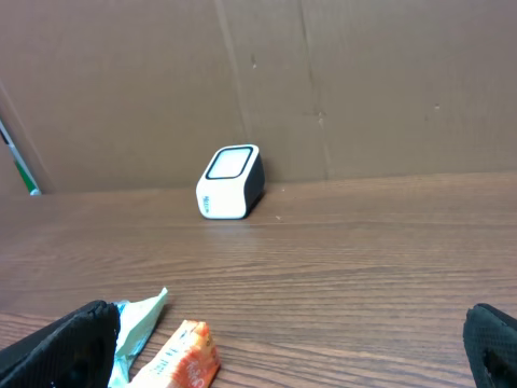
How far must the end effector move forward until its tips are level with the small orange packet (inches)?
4.5 inches
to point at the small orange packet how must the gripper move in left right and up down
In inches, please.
3.5 inches to the left, 6.4 inches down
